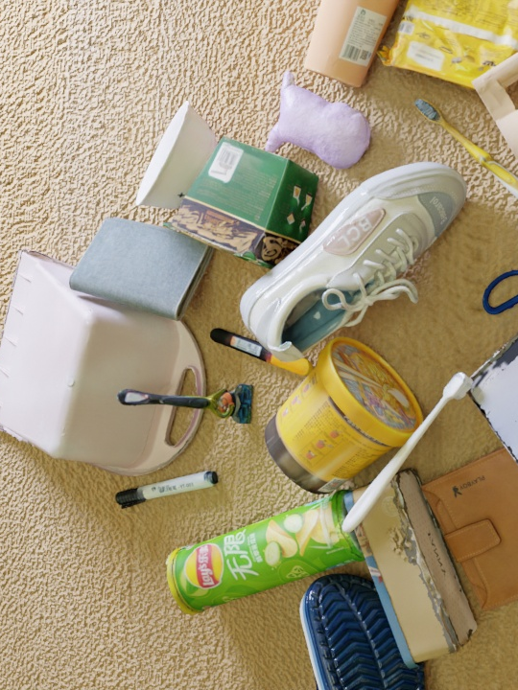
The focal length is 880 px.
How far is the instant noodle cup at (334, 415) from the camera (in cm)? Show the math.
Edges: (388, 364), (293, 482)
Actual size ≈ 14.4 cm
Size in pixels = √((388 − 293)² + (482 − 364)²) = 151 px
Distance from the camera = focal length × actual size / size in pixels = 880 × 14.4 / 151 = 83.9 cm
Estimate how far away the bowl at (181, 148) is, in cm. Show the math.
Edges: (194, 109), (138, 205)
Actual size ≈ 11.6 cm
Size in pixels = √((194 − 138)² + (205 − 109)²) = 111 px
Distance from the camera = focal length × actual size / size in pixels = 880 × 11.6 / 111 = 92.0 cm
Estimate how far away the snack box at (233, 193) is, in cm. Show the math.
Edges: (190, 185), (307, 237)
Actual size ≈ 12.6 cm
Size in pixels = √((307 − 190)² + (237 − 185)²) = 128 px
Distance from the camera = focal length × actual size / size in pixels = 880 × 12.6 / 128 = 86.6 cm
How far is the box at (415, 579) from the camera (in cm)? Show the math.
Edges: (387, 486), (452, 652)
Actual size ≈ 16.6 cm
Size in pixels = √((452 − 387)² + (652 − 486)²) = 178 px
Distance from the camera = focal length × actual size / size in pixels = 880 × 16.6 / 178 = 82.1 cm
